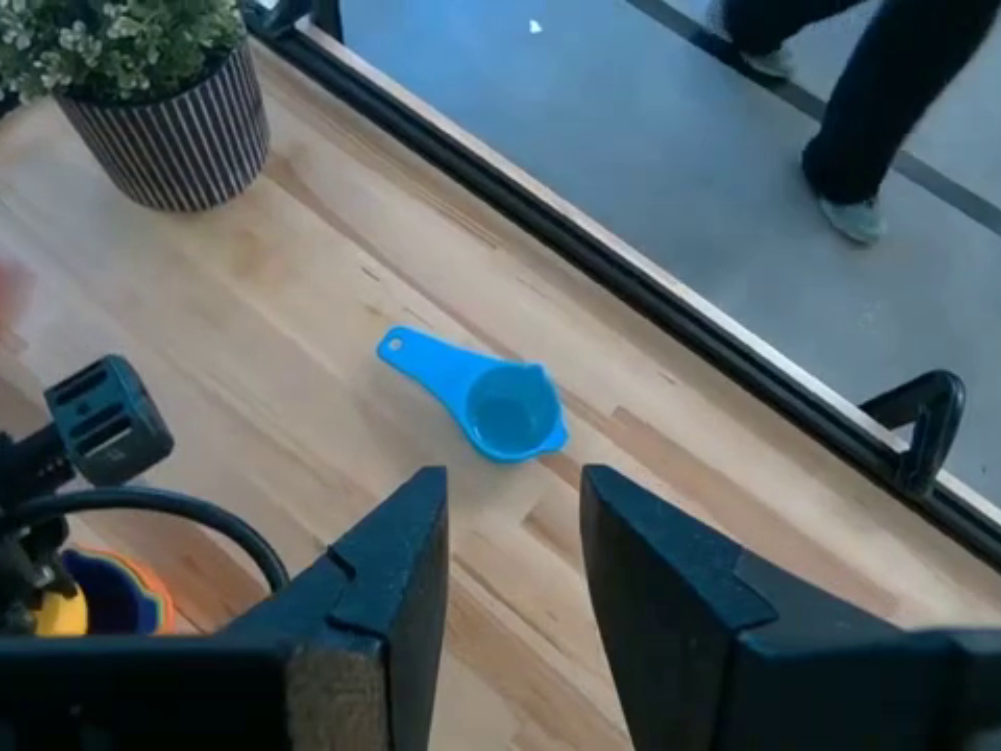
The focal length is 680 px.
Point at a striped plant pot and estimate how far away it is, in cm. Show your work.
Location: (180, 147)
Edges: (99, 162), (263, 115)
Size in the image = √((263 − 99)² + (162 − 115)²) = 171 px
Real size ≈ 11.8 cm
Distance = focal length × real size ÷ size in the image = 680 × 11.8 ÷ 171 = 46.9 cm
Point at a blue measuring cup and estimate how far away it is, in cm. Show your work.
Location: (495, 393)
Edges: (437, 339), (553, 450)
Size in the image = √((553 − 437)² + (450 − 339)²) = 161 px
Real size ≈ 10.8 cm
Distance = focal length × real size ÷ size in the image = 680 × 10.8 ÷ 161 = 45.6 cm
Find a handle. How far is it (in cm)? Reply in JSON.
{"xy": [926, 403], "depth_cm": 47.2}
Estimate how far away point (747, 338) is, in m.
0.51
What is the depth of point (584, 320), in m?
0.51
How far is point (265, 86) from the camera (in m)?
0.57
